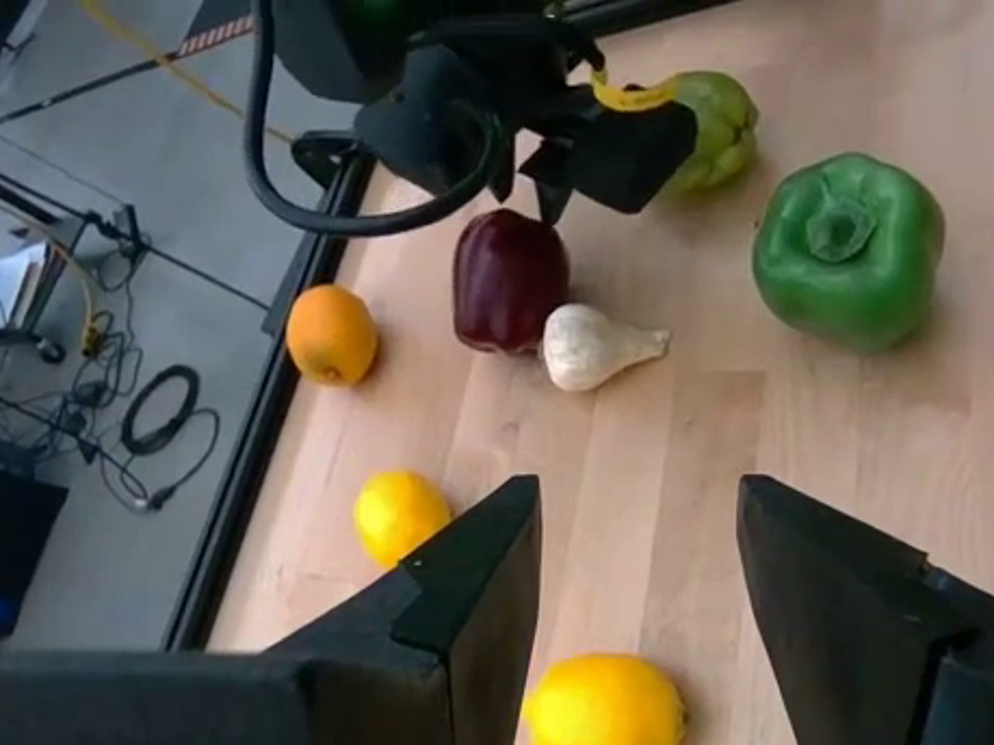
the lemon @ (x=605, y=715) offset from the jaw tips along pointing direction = 13cm
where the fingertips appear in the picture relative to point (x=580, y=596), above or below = above
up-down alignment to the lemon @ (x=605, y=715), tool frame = down 16cm
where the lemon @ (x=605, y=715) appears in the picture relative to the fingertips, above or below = below
